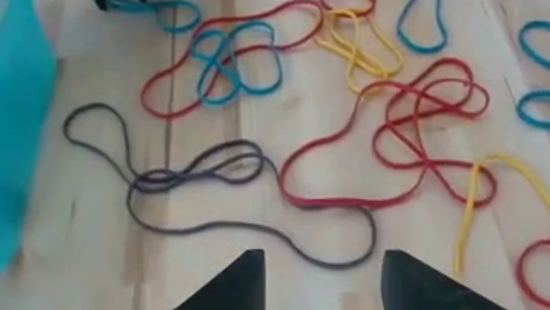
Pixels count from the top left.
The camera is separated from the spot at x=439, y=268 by 0.243 m.
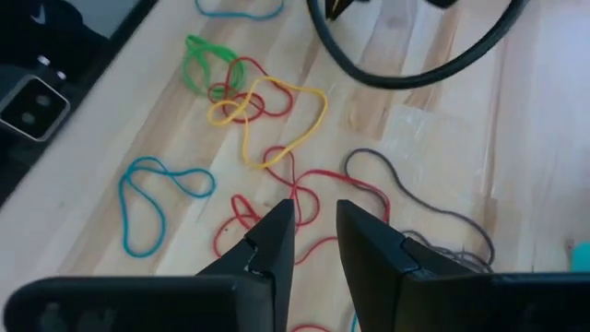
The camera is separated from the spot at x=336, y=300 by 0.226 m.
